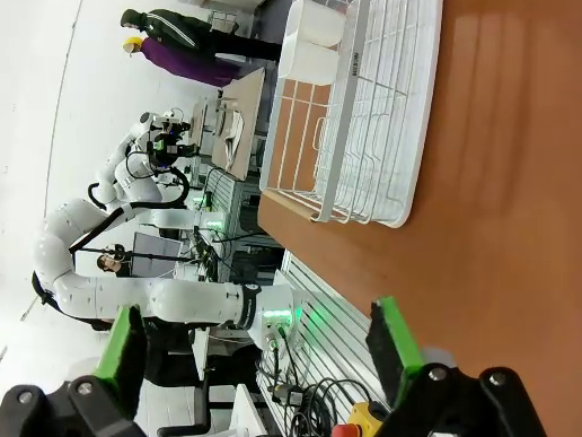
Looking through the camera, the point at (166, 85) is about 381 cm away.
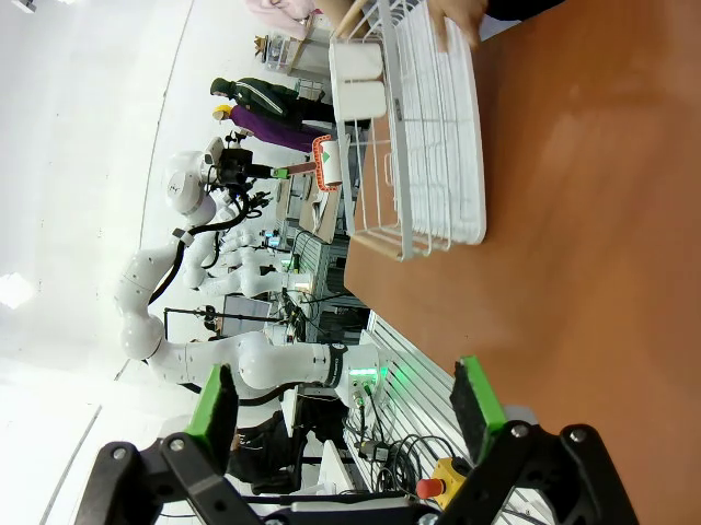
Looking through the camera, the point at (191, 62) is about 352 cm away.
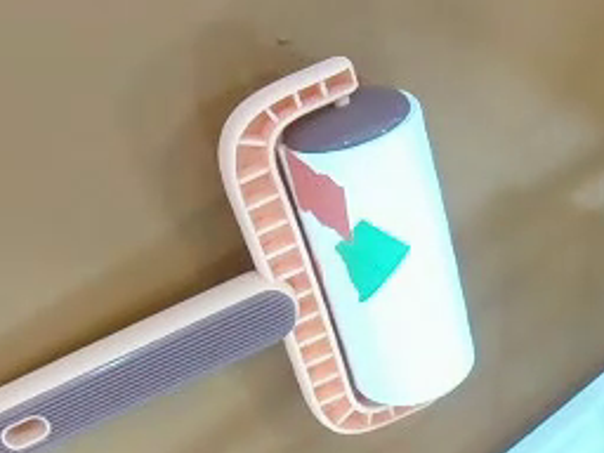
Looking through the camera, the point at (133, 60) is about 26 cm away.
